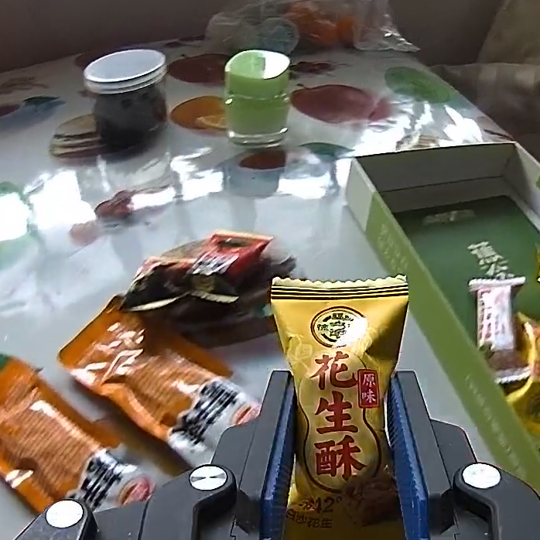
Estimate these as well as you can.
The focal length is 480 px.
Input: I need the gold peanut candy packet at the green-lidded jar seen at x=256, y=94. Do I move it left or right in the picture?
A: left B: right
Output: A
Input: Is the green-lidded jar seen at x=256, y=94 positioned on the right or on the left of the dark jar seen at x=125, y=94, as seen in the image?
A: right B: left
Output: A
Input: Is the green-lidded jar seen at x=256, y=94 located up or down from the gold peanut candy packet, as seen in the picture?
A: down B: up
Output: B
